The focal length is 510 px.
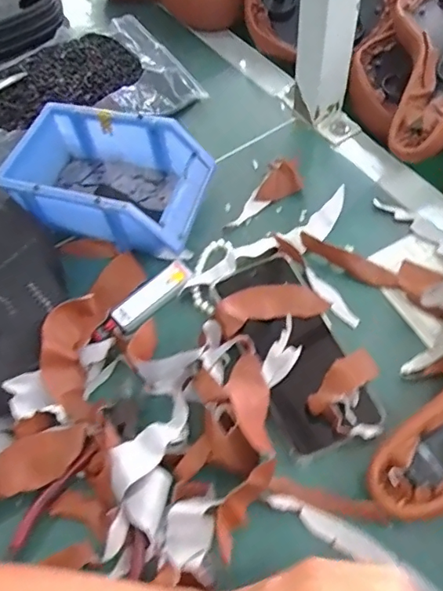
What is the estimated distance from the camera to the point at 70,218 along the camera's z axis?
476 millimetres

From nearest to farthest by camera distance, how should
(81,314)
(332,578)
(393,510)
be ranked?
1. (332,578)
2. (393,510)
3. (81,314)

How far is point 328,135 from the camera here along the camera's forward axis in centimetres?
56.4

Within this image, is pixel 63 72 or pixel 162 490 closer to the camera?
pixel 162 490

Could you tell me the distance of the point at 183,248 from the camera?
0.473m

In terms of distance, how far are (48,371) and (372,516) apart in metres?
0.261

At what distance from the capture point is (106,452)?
381mm

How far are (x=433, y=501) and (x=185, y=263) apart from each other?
273mm

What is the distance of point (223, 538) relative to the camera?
1.133ft

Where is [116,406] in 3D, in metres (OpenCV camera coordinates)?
(-0.083, 0.086, 0.403)

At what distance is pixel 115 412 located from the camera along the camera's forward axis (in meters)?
0.400

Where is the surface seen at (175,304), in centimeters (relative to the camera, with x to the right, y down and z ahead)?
(-4.3, 0.8, 46.8)

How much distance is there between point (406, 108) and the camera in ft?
1.631

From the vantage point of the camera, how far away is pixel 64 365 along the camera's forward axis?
414mm

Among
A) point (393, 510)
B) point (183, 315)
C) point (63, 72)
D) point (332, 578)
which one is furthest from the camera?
point (63, 72)

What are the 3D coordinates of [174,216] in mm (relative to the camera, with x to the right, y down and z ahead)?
(-43, -73, 461)

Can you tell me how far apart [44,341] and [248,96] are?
1.596ft

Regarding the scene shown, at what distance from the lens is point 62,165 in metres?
0.549

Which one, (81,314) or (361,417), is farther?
(81,314)

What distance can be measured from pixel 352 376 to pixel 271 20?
0.479 m

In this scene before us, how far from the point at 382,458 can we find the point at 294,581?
0.335 ft

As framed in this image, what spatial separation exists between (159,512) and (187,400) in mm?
85
